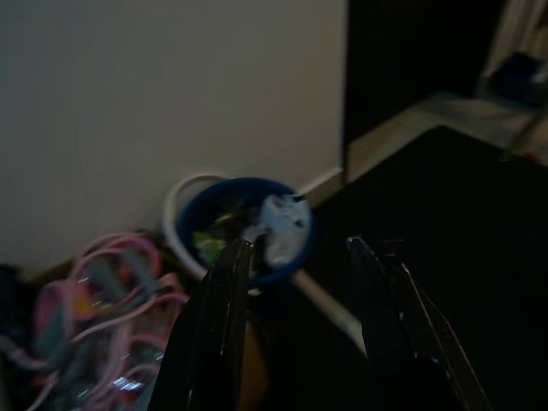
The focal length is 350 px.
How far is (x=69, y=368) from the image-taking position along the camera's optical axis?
528mm

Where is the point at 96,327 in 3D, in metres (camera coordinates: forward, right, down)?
(0.529, -0.272, 0.187)

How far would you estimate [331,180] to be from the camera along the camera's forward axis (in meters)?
1.146

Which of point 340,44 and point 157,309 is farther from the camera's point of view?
point 340,44

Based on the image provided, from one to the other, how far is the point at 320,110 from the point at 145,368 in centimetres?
71.8

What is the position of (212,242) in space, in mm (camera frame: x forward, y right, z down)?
(709, -129, 78)

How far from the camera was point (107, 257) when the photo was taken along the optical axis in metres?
0.613

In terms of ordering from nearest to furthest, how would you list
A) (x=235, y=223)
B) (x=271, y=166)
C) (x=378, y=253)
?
(x=378, y=253)
(x=235, y=223)
(x=271, y=166)

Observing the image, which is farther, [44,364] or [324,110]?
[324,110]

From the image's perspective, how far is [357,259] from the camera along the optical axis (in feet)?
0.344

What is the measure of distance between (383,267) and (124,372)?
1.859 feet

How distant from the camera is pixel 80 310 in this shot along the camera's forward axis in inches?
20.93

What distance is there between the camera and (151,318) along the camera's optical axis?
22.87 inches

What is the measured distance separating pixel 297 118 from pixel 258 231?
0.324 meters

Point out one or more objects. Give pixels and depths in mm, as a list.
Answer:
- bin (249, 226): 779 mm

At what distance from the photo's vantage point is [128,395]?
0.517 meters

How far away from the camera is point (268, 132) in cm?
85.5

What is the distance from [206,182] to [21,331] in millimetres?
432
